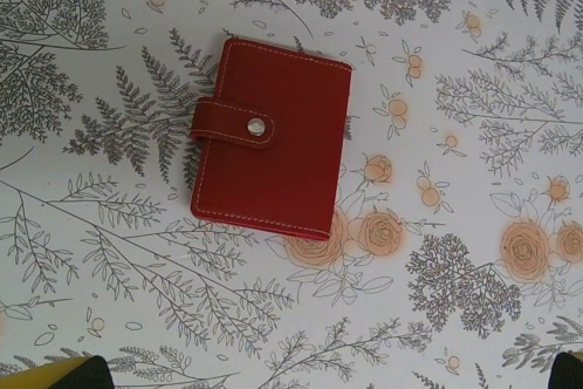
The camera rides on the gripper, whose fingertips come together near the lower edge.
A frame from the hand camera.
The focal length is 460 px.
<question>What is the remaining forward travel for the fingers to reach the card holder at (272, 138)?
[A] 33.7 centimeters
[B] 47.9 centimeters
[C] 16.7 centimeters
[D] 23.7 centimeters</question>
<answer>C</answer>
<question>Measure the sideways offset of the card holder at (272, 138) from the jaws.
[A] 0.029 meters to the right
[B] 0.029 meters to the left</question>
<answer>B</answer>
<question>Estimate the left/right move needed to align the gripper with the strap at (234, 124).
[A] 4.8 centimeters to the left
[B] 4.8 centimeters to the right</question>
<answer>A</answer>
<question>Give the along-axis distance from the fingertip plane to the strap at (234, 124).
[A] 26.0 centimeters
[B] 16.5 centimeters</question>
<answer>B</answer>
